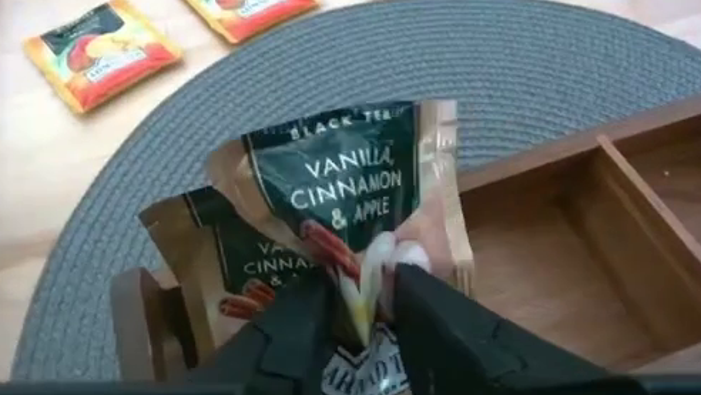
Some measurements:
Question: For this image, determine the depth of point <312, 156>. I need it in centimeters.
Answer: 9.4 centimeters

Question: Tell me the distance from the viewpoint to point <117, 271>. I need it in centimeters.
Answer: 18.7 centimeters

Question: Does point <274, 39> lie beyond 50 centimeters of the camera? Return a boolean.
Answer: false

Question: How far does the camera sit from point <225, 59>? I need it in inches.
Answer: 9.8 inches

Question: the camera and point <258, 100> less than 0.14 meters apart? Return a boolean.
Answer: false

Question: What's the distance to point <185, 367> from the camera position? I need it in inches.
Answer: 4.7 inches

